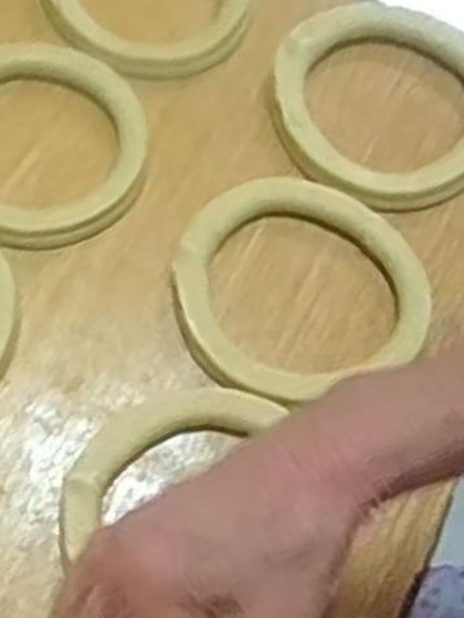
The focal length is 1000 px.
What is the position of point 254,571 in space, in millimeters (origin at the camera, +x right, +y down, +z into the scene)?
(7, 86, 335)

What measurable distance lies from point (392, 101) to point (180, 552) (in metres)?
0.414

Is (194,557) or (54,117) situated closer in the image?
(194,557)

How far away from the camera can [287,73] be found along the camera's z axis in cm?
64.1

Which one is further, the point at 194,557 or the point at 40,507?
the point at 40,507

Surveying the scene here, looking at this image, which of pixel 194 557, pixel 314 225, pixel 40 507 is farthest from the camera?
pixel 314 225

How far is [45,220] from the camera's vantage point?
1.938 feet

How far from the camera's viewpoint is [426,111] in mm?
666

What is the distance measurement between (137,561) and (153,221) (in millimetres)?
308

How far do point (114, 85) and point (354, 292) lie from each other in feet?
0.666

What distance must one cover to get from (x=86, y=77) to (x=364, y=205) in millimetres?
196

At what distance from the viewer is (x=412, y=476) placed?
1.142ft

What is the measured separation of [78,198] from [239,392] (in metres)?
0.157

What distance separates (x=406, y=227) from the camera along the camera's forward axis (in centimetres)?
62.3

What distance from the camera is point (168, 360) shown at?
574mm

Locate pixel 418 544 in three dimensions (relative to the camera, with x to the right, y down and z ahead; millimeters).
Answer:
(96, 123, 540)

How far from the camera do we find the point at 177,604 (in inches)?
13.31

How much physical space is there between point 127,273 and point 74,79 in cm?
13.8

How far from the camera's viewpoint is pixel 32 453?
53.1 centimetres

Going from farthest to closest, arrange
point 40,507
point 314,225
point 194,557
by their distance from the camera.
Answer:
point 314,225 > point 40,507 > point 194,557

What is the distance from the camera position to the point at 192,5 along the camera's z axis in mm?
680

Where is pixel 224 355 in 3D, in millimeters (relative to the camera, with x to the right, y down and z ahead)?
(-4, 25, 560)
